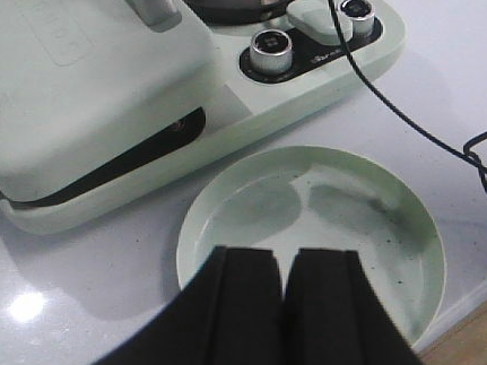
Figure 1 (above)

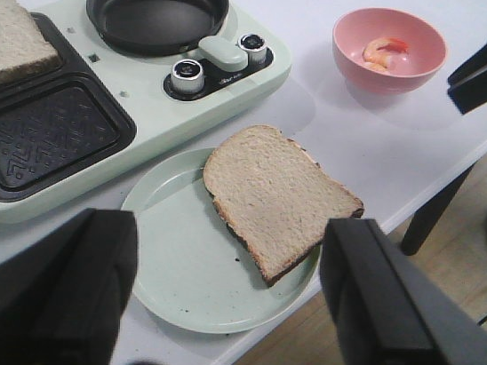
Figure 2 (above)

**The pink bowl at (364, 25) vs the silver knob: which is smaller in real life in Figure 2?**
The silver knob.

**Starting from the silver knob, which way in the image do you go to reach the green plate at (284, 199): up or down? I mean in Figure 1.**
Down.

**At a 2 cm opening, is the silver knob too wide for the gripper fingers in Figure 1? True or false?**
True.

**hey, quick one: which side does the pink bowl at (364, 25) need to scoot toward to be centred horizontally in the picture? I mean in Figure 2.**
Left.

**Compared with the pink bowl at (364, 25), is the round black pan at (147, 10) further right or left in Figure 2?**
Left.

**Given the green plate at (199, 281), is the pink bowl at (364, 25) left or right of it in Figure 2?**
Right.

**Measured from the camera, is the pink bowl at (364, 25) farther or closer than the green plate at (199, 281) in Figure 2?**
Farther.

